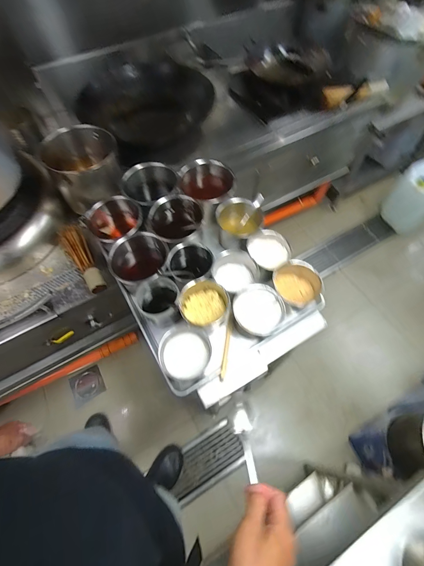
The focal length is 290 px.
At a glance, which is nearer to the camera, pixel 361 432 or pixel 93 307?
pixel 93 307

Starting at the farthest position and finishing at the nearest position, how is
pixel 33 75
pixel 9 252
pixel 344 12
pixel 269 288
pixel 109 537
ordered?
pixel 344 12
pixel 33 75
pixel 9 252
pixel 269 288
pixel 109 537

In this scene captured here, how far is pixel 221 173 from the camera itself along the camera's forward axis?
2.941 ft

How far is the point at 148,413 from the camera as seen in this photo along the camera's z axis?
4.668 ft

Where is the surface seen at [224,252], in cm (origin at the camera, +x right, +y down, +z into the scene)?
(3.3, -8.3, 76.9)

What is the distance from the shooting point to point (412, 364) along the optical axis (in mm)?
1495

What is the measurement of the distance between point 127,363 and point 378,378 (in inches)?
50.40

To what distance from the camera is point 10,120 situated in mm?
1026

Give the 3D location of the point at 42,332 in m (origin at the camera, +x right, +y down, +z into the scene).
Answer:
(-0.543, 0.156, 0.921)

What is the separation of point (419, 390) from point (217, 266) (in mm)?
1271

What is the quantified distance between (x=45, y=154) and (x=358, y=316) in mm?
1701

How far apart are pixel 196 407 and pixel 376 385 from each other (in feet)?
2.953

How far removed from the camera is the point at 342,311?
1657mm

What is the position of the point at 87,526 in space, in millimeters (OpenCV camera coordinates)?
(-166, 321, 394)

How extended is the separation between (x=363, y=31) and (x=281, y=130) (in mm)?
547

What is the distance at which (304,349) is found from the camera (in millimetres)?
1560

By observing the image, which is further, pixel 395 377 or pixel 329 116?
pixel 395 377

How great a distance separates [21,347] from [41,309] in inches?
9.19

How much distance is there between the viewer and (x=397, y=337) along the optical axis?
1.577 metres

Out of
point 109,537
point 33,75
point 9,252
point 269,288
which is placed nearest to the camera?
point 109,537

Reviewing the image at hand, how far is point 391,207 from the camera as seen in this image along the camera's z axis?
1.780m

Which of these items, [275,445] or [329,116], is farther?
[275,445]

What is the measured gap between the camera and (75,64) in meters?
1.173
